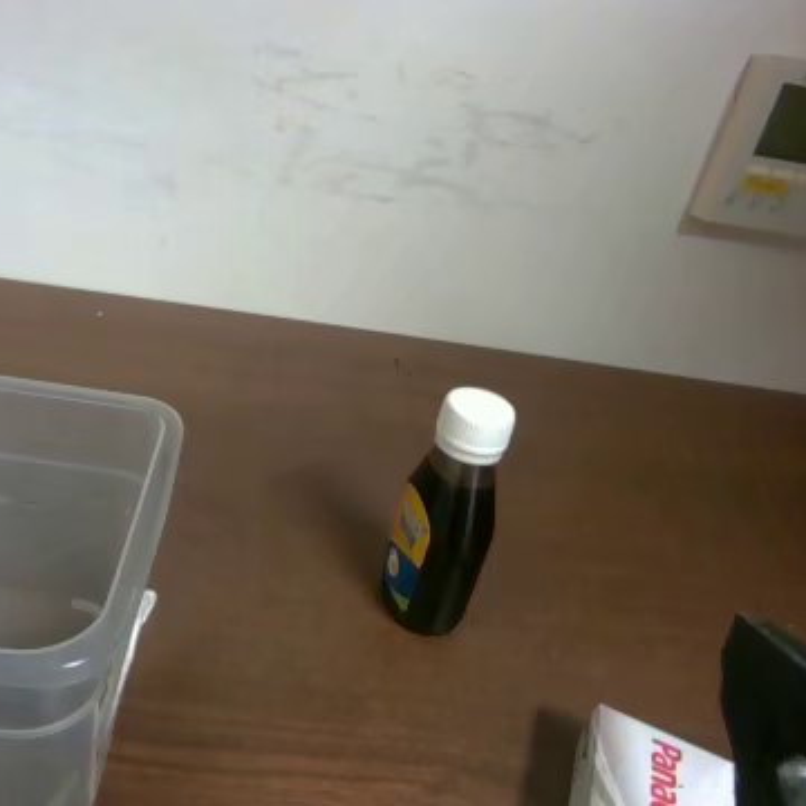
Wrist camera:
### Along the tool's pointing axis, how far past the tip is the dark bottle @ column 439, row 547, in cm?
18.7cm

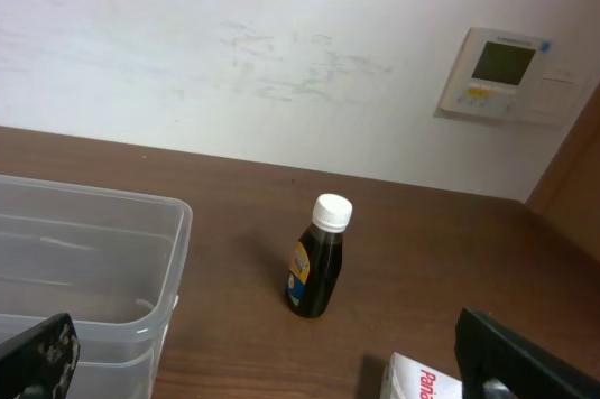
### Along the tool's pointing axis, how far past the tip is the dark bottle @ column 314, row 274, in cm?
18.7cm

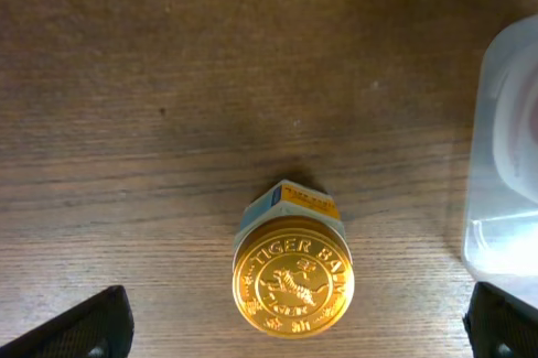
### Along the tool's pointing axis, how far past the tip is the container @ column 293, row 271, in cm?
1.5cm

